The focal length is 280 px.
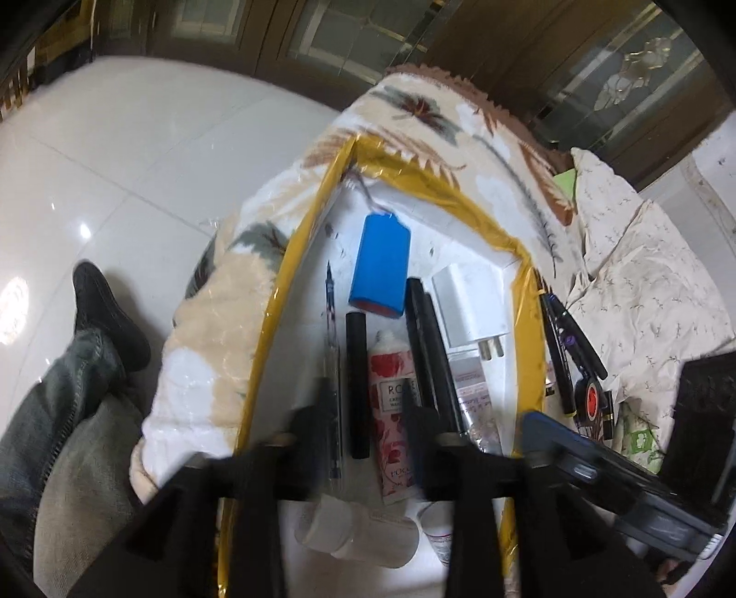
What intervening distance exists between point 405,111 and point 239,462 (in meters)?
0.399

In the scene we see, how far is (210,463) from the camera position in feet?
0.228

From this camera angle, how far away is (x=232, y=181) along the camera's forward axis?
65.6cm

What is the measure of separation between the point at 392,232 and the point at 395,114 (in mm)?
224

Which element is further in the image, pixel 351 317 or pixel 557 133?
pixel 557 133

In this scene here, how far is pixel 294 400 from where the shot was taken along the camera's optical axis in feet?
0.454

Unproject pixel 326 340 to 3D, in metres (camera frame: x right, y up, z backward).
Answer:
(-0.022, -0.016, -0.156)

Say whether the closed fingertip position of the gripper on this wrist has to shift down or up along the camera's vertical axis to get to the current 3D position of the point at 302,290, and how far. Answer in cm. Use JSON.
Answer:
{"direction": "up", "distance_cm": 4.7}

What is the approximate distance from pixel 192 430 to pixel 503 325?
0.213 m

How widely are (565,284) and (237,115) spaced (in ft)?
3.514

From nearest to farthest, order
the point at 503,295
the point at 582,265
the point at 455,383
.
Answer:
the point at 455,383, the point at 503,295, the point at 582,265

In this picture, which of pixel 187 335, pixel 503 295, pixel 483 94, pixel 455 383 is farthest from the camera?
pixel 483 94

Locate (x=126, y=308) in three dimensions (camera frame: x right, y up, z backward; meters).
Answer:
(-0.521, 0.006, -0.455)

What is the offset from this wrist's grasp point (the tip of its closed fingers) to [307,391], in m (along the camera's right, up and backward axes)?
(-0.031, -0.007, -0.012)

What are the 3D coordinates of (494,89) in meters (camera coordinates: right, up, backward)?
(0.457, 0.787, -0.701)

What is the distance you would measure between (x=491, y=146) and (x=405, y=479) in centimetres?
46.6

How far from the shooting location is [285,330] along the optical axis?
147 millimetres

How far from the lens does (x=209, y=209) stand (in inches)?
23.76

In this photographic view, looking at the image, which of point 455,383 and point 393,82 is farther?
point 393,82

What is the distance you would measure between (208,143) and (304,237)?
86.3 centimetres

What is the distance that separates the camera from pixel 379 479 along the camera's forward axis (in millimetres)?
143

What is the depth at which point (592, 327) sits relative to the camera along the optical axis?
285mm

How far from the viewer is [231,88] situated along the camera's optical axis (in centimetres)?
79.5

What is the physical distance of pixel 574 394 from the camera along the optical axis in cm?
25.8

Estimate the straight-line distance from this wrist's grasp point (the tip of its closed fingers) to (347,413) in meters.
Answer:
0.028

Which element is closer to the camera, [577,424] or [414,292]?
[414,292]

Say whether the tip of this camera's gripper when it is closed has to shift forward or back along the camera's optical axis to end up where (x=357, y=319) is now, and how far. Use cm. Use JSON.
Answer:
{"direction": "forward", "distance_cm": 2.8}
